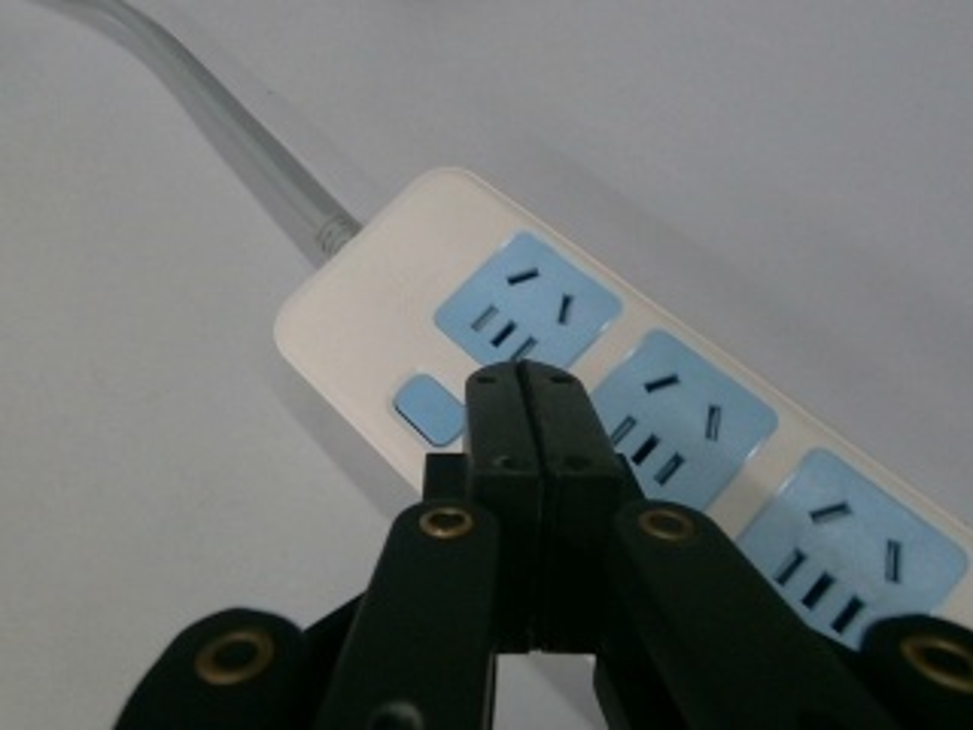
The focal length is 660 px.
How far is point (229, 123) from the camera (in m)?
0.23
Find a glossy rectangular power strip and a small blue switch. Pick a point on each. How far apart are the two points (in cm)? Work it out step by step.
Glossy rectangular power strip: pixel (457, 290), depth ≈ 16.3 cm
Small blue switch: pixel (424, 403), depth ≈ 15.5 cm
Difference across the image ≈ 2.8 cm
Depth difference = 16.3 − 15.5 = 0.8 cm
Total distance = √(difference across the image² + depth difference²) = √(2.8² + 0.8²) = 2.9 cm
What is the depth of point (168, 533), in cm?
18.4
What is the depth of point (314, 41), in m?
0.24
